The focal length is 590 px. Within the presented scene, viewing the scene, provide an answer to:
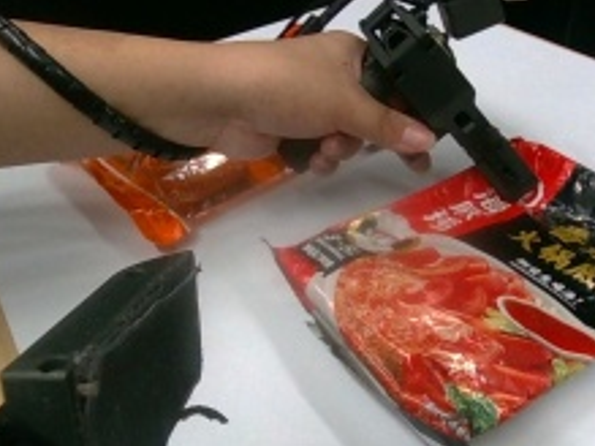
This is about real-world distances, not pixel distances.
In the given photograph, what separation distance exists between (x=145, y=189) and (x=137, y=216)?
0.032 m

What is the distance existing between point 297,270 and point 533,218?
0.448 ft

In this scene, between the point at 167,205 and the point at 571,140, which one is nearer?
the point at 167,205

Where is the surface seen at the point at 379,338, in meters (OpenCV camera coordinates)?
(0.037, 0.052, 0.258)

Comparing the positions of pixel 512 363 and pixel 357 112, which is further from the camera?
pixel 357 112

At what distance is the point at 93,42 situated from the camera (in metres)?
0.306

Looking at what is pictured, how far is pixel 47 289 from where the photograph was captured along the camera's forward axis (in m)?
0.358

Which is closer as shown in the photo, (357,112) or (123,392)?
(123,392)

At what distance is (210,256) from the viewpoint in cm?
36.2

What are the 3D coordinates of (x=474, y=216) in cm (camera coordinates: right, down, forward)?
(9.9, -0.4, 32.2)

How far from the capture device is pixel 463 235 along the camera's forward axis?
0.309 meters

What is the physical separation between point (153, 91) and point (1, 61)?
2.69 inches

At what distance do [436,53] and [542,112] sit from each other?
0.192 m

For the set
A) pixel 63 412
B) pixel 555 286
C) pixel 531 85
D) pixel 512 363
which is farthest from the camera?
pixel 531 85

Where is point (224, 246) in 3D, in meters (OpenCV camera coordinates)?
(-0.043, 0.015, 0.368)

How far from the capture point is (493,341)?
0.246 meters

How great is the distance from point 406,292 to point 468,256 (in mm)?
42

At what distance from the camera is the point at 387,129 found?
324 mm

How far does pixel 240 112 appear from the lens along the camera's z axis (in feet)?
1.035

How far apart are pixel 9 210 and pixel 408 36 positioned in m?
0.295

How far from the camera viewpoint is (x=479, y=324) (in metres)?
0.254

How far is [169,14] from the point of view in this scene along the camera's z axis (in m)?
1.205

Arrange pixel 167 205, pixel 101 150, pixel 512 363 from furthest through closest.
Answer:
pixel 167 205
pixel 101 150
pixel 512 363
